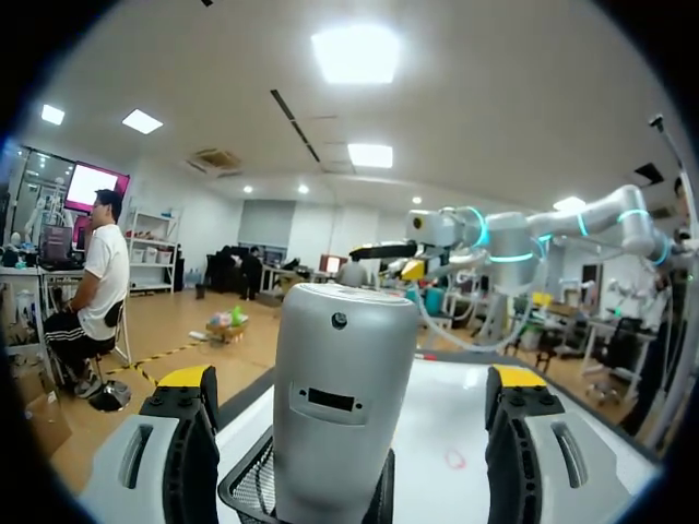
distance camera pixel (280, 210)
516 cm

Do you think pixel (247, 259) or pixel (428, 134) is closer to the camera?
pixel (428, 134)

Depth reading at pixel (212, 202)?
451 cm

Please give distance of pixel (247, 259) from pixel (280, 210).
139 cm

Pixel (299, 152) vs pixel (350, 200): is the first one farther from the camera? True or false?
false

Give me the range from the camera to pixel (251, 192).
483 cm

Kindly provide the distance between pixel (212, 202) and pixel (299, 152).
286 cm

